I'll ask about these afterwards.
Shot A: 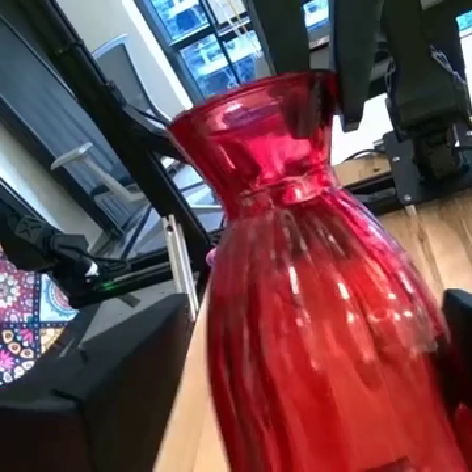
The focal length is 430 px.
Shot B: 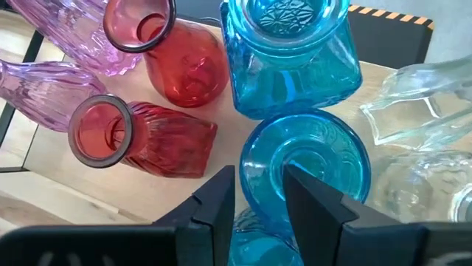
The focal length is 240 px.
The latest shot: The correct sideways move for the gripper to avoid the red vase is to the right.
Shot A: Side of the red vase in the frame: right.
